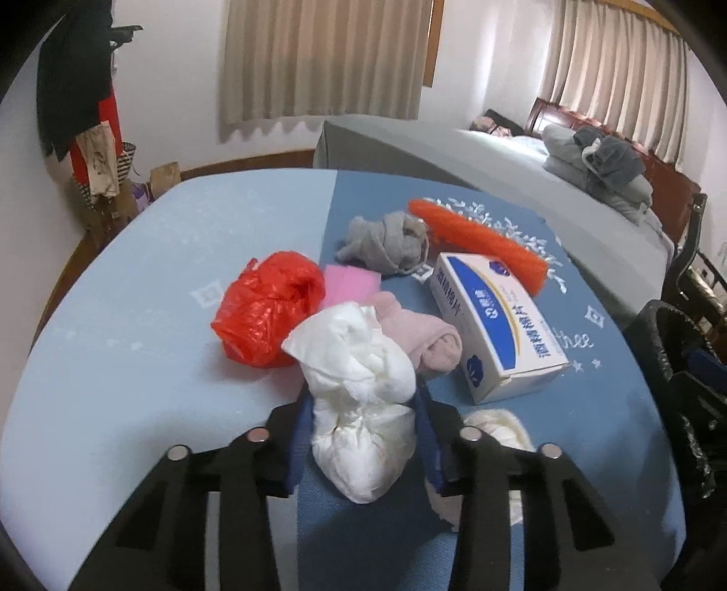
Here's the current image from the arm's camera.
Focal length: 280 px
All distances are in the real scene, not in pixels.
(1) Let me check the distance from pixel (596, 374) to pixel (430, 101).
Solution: My estimate is 2630 millimeters.
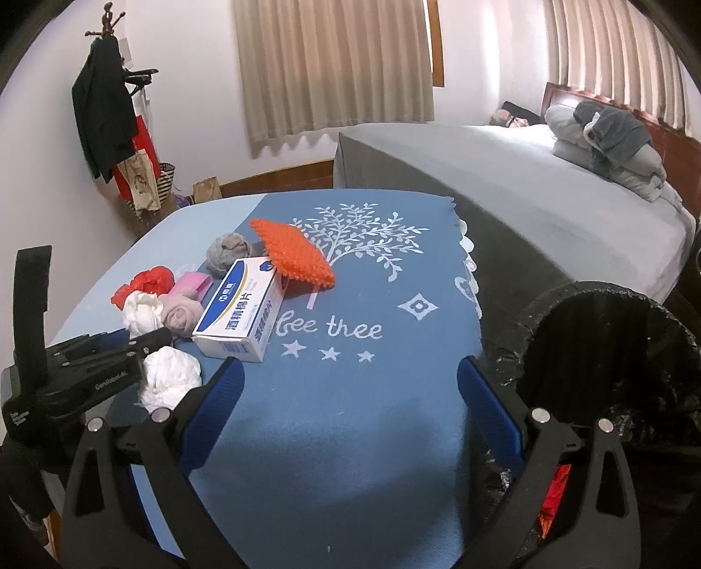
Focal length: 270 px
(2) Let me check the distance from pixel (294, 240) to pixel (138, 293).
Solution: My estimate is 167 millimeters.
